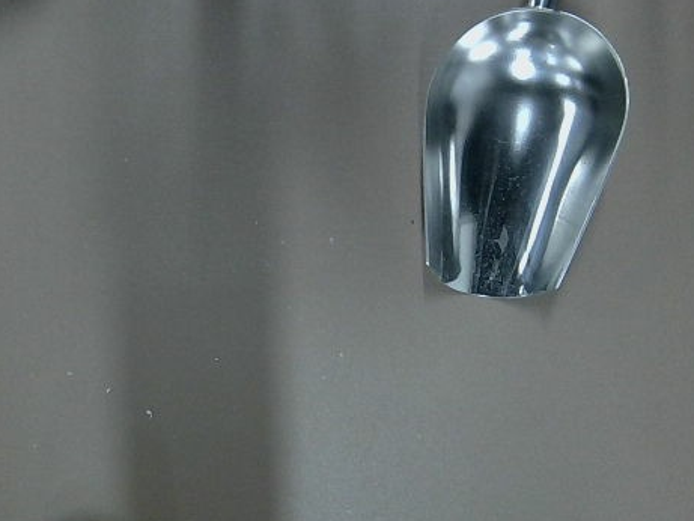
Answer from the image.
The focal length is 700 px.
From the viewpoint of this photo, pixel (94, 83) is 38.4 centimeters away.
Pixel (94, 470) lies at a distance from pixel (182, 304) of about 10.7 centimeters.
The camera sees pixel (94, 470) at a depth of 39.1 centimeters.
